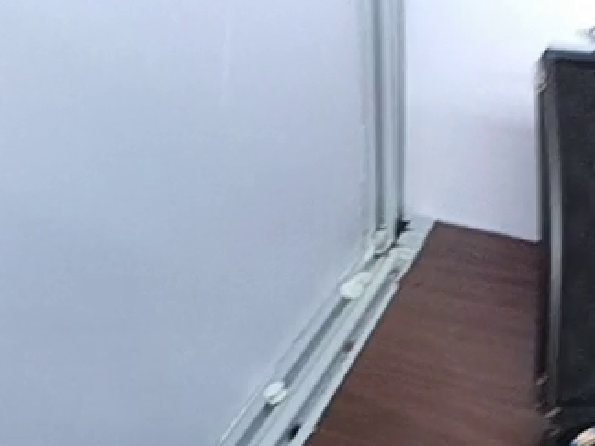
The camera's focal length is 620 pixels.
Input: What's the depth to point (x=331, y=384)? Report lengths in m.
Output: Roughly 0.395 m.
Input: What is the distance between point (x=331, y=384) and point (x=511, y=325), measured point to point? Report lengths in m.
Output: Roughly 0.143 m.
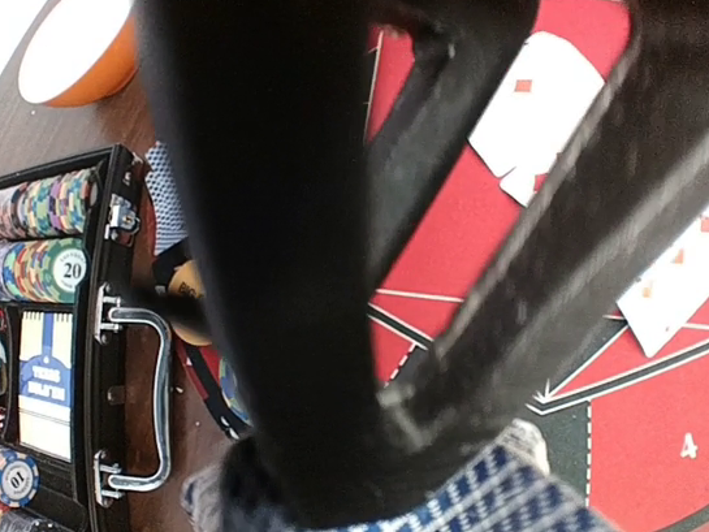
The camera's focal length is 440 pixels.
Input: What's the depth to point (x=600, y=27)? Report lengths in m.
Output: Roughly 0.208 m.
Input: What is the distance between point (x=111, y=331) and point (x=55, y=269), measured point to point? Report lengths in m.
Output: Roughly 0.057 m.
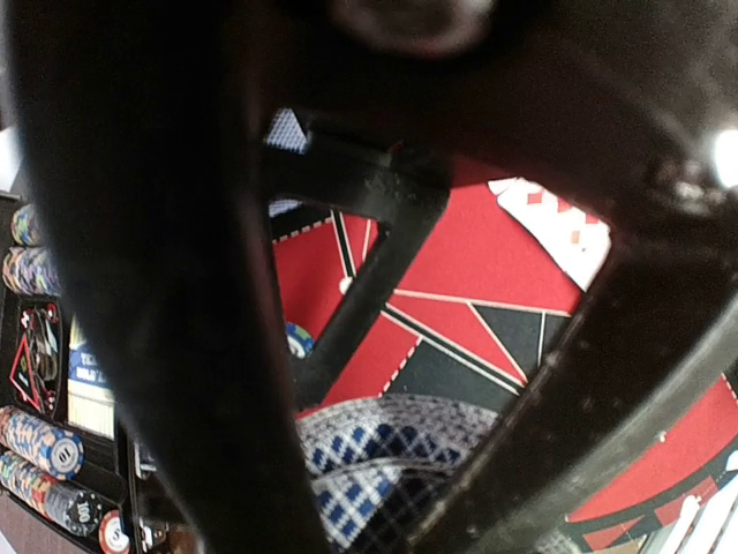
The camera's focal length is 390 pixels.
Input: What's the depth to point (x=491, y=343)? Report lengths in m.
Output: Roughly 0.198 m.
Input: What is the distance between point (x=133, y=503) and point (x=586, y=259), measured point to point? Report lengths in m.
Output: Roughly 0.311 m.
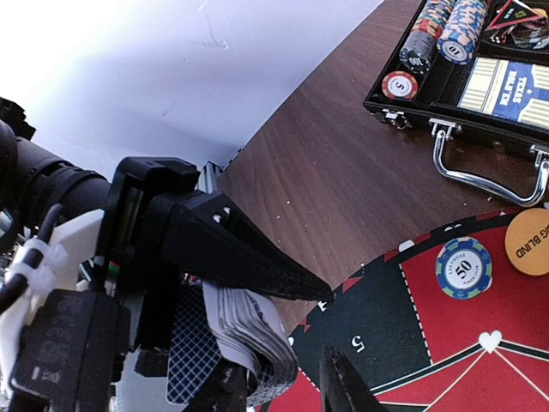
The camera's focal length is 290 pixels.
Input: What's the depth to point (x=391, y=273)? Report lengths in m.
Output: Roughly 0.227 m.
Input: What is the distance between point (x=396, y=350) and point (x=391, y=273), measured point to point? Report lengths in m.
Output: Roughly 0.065 m.
